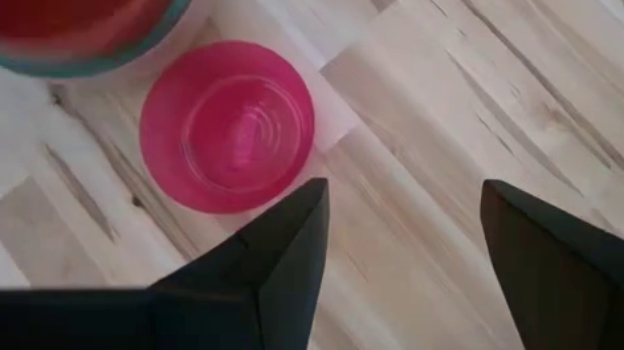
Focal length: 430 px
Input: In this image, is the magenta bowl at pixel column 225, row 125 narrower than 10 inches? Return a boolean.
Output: True
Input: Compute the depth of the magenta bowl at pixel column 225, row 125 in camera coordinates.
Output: Its depth is about 0.329 metres.
